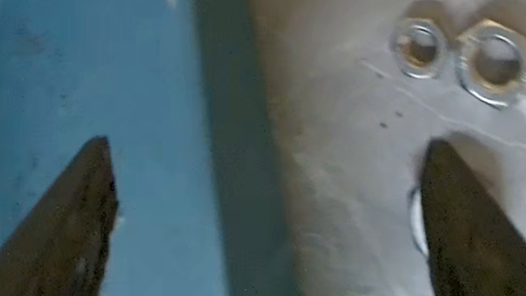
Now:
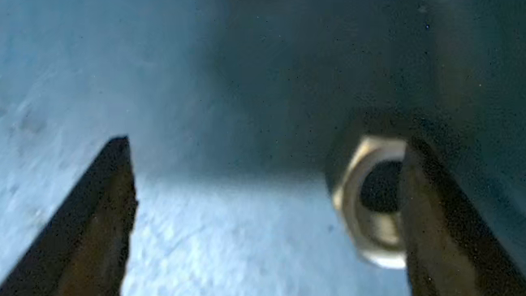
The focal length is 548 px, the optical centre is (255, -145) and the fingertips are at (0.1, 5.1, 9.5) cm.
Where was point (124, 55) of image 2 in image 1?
[94, 7]
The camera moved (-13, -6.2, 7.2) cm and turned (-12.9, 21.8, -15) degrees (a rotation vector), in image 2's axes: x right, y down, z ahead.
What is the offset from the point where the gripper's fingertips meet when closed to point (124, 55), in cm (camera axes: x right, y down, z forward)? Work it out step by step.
Same point in image 1: (94, 7)
Lens distortion: small
With the camera's turn undone = (94, 7) rotated by (12.9, -21.8, 15) degrees = (-191, -187)
Shift in x = -191 - 124 = -315 px
Pixels from centre = -191 - 255 = -446 px
Depth = (focal length × move right - pixels from centre × move ahead) / shift = (548 × (-13) - (-446) × 7.2) / (-315) = (-7124 - (-3211.2)) / (-315) = -3912.8 / (-315) = 12.4 cm
Right of the camera ≈ -3.0 cm
Down from the camera ≈ 4.2 cm
Offset = (right, down, depth) - fingertips = (-3.0, 4.2, 12.4) - (0.1, 5.1, 9.5) = (-3.1, -0.9, 2.9) cm
Between the fingers? no
